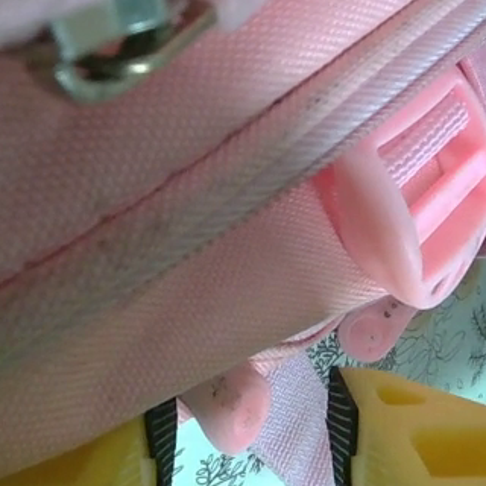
measured fingertip distance to the pink buckle at 421,192: 0.043m
